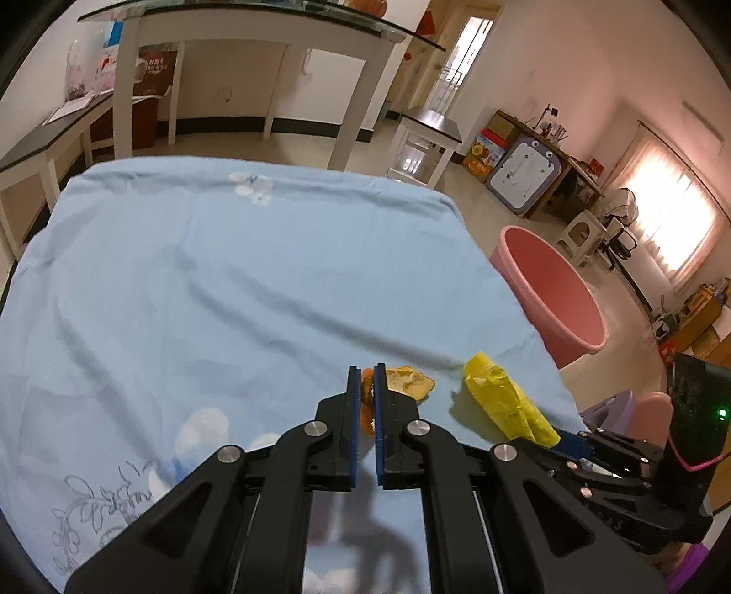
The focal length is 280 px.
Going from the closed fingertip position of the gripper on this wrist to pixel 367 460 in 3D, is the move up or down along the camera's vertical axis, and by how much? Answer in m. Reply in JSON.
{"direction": "down", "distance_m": 0.056}

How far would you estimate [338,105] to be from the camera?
5.268 ft

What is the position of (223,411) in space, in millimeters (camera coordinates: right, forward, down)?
(-80, 133, 62)

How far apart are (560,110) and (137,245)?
3.986 meters

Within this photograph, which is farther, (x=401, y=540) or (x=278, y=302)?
(x=278, y=302)

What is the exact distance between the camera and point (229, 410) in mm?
135

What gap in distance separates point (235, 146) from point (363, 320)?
5.166 ft

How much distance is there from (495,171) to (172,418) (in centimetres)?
281.7

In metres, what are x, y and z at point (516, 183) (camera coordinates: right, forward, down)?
(1.352, 2.102, -1.052)

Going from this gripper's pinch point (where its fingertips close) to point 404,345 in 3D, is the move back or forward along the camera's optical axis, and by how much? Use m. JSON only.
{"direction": "forward", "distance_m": 0.073}

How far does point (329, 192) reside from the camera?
0.994 ft

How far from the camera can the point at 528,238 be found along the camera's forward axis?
0.389 meters

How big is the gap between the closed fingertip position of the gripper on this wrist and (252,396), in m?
0.070

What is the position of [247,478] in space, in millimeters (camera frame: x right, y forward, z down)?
(-33, 61, 49)

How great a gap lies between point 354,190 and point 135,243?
0.244 meters

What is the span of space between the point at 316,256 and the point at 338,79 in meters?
1.867

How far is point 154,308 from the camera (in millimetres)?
152

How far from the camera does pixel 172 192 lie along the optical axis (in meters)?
0.222

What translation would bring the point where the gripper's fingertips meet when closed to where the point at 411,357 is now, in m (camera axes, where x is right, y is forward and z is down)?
(0.033, 0.067, 0.006)

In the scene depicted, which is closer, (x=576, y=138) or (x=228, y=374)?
(x=228, y=374)

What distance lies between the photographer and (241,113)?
1.341 meters

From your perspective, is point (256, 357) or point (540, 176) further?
point (540, 176)

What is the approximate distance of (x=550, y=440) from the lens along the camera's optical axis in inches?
5.90

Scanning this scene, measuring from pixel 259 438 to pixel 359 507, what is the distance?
2.60 inches

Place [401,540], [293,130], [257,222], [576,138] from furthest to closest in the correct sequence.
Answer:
[576,138] > [293,130] > [257,222] > [401,540]

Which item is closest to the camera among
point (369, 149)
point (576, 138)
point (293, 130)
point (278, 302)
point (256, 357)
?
point (256, 357)

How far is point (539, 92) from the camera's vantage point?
195.3 cm
